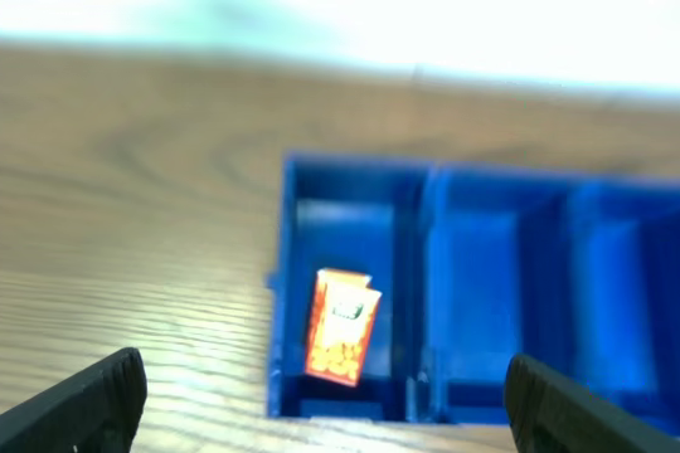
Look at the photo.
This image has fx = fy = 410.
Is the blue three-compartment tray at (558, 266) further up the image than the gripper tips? yes
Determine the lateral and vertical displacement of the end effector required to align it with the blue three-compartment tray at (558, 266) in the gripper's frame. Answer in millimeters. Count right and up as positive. (154, -73)
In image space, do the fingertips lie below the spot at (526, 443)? no
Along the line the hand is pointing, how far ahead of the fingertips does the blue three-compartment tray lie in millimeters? 176
